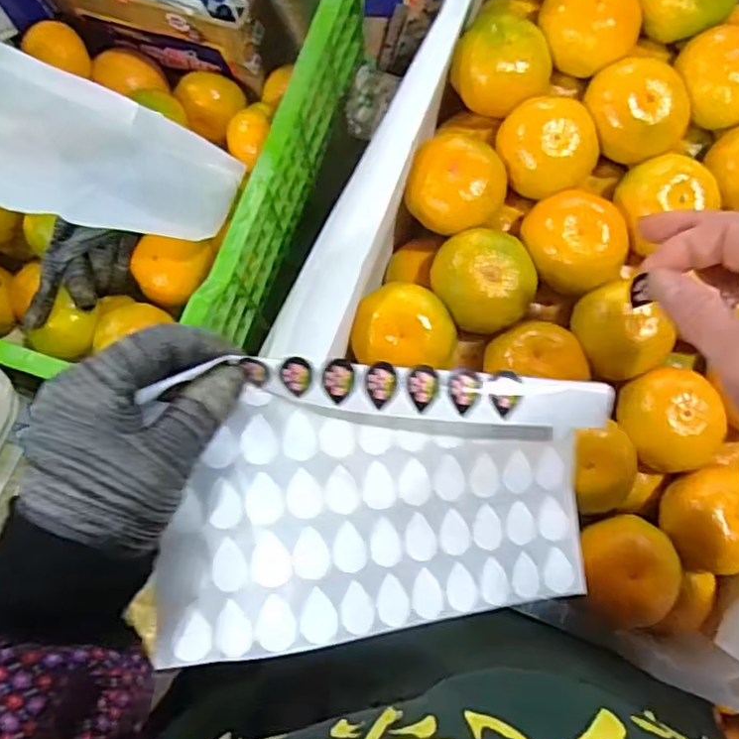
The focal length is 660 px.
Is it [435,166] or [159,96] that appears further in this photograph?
[159,96]

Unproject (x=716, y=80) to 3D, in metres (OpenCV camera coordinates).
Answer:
(0.246, -0.205, 0.457)

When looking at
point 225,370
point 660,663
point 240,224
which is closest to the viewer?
point 225,370

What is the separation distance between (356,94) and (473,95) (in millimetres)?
223

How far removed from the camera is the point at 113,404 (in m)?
0.275

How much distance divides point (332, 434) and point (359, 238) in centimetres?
17.2

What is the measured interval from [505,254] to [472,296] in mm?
36

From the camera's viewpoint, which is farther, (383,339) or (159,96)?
(159,96)

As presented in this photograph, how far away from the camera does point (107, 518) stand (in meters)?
0.268

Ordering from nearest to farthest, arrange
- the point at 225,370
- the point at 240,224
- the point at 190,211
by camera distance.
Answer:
1. the point at 225,370
2. the point at 240,224
3. the point at 190,211

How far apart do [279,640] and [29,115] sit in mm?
499

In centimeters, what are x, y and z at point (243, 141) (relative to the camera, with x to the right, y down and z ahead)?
(-11.6, -21.1, 60.9)

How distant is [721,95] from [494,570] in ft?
1.212

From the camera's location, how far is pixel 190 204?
22.55 inches

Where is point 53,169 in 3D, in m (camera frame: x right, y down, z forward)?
(-0.265, -0.168, 0.556)

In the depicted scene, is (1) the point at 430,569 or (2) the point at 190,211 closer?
(1) the point at 430,569

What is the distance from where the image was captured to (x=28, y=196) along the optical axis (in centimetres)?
53.3

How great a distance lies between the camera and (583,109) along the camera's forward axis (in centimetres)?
46.4

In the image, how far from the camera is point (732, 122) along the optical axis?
1.532ft

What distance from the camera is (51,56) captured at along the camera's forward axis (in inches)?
23.75

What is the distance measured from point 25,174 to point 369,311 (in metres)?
0.321

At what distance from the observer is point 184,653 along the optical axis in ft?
0.979

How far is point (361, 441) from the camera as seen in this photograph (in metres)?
0.335
